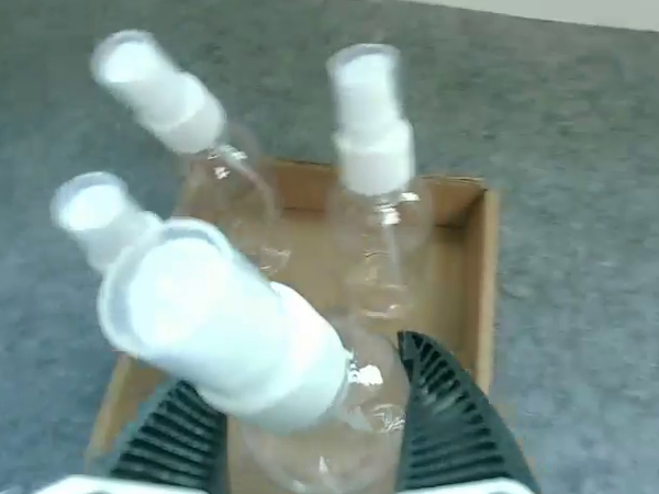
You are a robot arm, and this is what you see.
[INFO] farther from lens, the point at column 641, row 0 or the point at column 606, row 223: The point at column 641, row 0.
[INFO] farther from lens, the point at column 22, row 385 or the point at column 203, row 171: The point at column 22, row 385.
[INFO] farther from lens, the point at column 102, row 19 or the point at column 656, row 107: The point at column 102, row 19.
